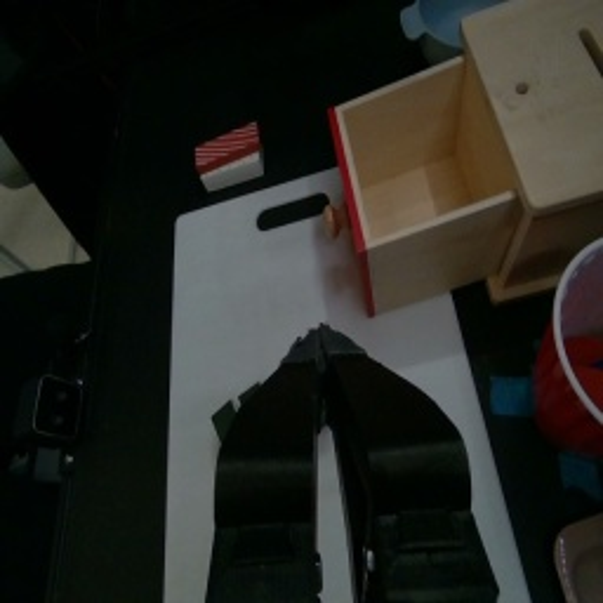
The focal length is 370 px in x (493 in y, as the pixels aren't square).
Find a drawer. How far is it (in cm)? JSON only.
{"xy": [425, 163], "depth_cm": 38.1}
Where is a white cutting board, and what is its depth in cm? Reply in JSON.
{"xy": [243, 293], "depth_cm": 38.8}
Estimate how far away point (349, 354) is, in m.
0.114
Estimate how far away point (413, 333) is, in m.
0.332
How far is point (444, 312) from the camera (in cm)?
33.4
